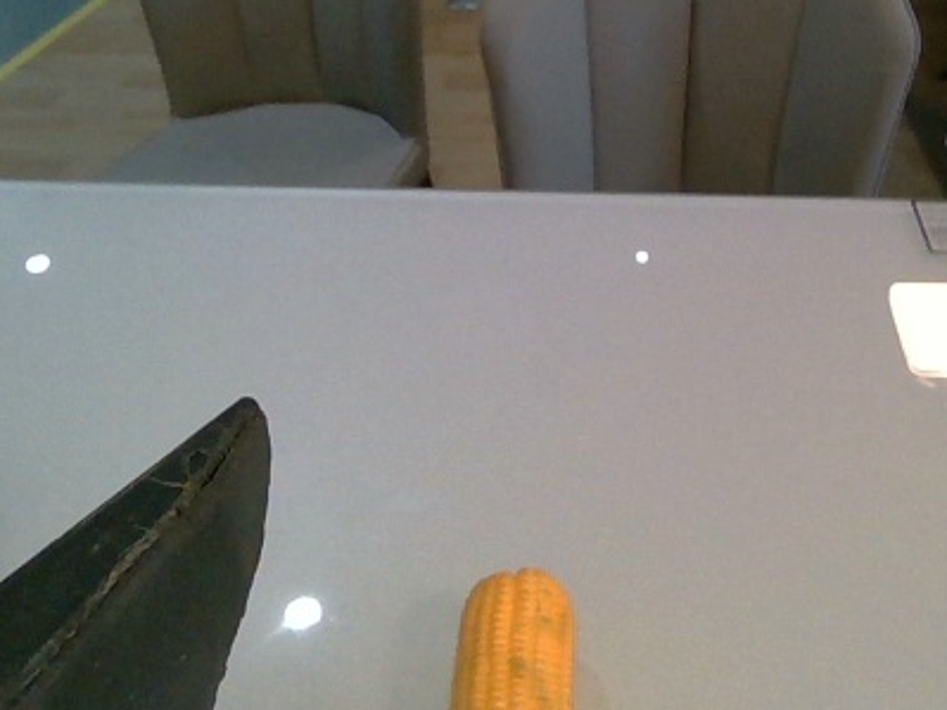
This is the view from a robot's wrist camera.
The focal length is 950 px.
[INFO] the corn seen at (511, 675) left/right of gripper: Left
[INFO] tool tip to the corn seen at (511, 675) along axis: 0.161 m
